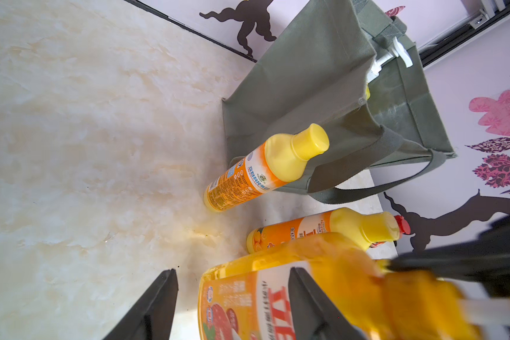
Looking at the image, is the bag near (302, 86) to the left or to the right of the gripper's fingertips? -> right
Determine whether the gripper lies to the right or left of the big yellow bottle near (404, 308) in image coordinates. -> left
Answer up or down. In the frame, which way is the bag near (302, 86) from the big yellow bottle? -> up
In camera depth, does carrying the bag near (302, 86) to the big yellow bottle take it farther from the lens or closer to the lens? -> closer
